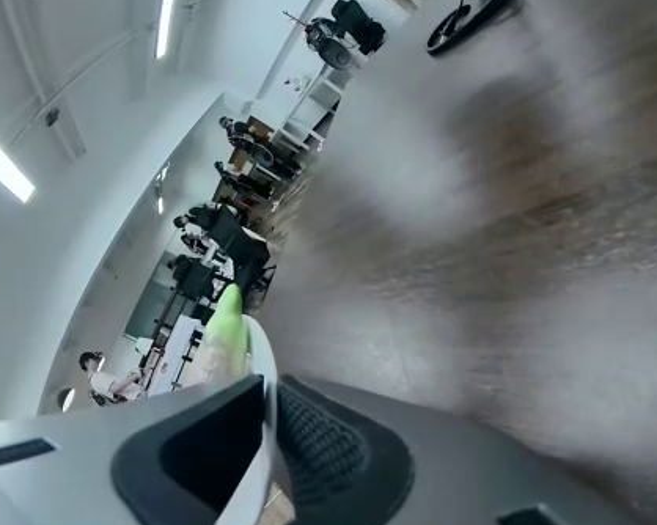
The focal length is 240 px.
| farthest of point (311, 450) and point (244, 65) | point (244, 65) |
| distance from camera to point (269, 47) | 10 ft |
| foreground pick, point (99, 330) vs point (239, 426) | point (239, 426) |
